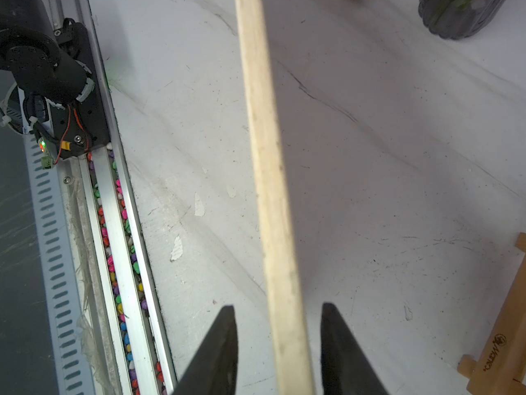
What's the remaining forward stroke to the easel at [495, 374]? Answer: 9.1 cm.
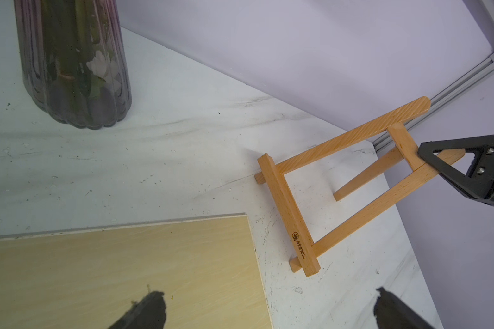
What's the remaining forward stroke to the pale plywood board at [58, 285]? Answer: 8.0 cm.
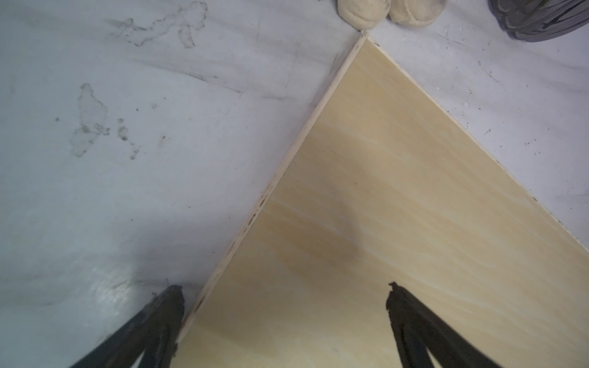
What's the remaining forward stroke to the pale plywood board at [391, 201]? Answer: 4.8 cm.
